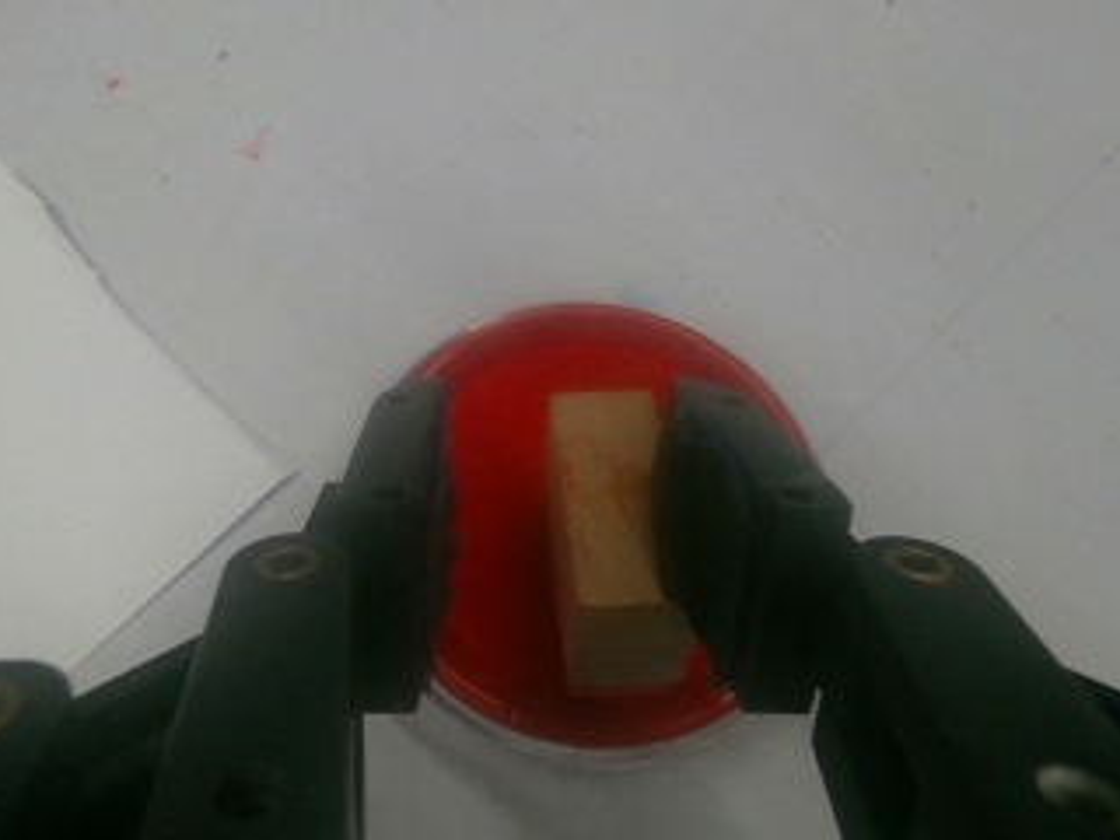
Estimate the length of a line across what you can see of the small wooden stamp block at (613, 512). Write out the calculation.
Actual size: about 4.5 cm
Edges: (602, 392), (632, 695)
Size in the image = sqrt((632 - 602)^2 + (695 - 392)^2) = 304 px
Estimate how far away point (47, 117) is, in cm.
18.1
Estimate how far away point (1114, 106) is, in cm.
18.8
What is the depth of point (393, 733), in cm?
12.2
